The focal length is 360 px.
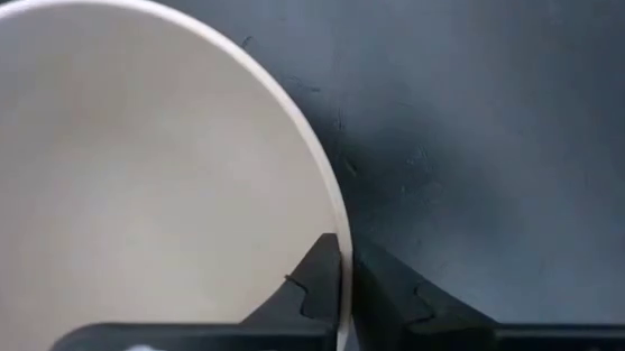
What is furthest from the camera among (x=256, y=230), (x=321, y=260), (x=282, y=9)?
(x=282, y=9)

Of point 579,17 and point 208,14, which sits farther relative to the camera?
point 208,14

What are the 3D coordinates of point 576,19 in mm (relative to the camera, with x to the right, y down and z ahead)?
(101, -60, 142)

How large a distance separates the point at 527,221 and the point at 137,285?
0.164 meters

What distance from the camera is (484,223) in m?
0.154

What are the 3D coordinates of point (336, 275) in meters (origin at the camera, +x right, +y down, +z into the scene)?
(0.005, 0.021, 0.077)

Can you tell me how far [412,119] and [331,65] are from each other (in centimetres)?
4.2

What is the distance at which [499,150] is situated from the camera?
0.151 meters

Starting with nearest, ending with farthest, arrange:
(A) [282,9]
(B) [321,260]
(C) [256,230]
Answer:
1. (B) [321,260]
2. (C) [256,230]
3. (A) [282,9]

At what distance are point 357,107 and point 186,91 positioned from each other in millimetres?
72

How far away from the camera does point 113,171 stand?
0.141 m

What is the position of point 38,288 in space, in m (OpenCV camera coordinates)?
(-0.109, 0.045, 0.141)

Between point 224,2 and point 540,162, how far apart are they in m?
0.150

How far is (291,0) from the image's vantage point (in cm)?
15.8

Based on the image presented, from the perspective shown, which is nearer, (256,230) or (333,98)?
(256,230)

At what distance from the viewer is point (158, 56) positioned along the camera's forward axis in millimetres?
111

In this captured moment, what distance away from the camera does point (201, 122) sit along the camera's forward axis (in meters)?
0.126

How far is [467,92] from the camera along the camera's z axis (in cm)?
15.1

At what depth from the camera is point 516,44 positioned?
146 mm

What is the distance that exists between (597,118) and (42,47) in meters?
0.196

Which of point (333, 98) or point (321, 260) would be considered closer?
point (321, 260)

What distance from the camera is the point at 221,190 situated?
138mm

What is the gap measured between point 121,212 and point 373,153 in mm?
107
